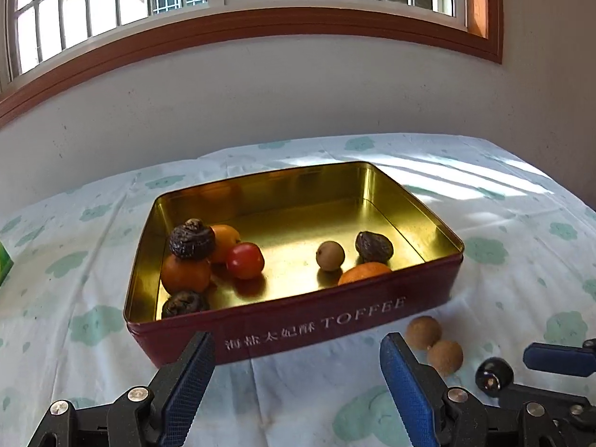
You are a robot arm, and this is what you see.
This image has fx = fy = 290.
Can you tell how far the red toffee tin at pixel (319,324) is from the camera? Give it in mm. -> Close to 179 mm.
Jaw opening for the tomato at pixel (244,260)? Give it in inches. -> My estimate is 1.2 in.
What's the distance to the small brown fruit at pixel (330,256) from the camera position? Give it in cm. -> The depth is 23.5 cm.
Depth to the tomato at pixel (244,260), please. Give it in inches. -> 9.0 in or so.
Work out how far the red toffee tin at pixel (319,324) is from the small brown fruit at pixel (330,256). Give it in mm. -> Approximately 72 mm.
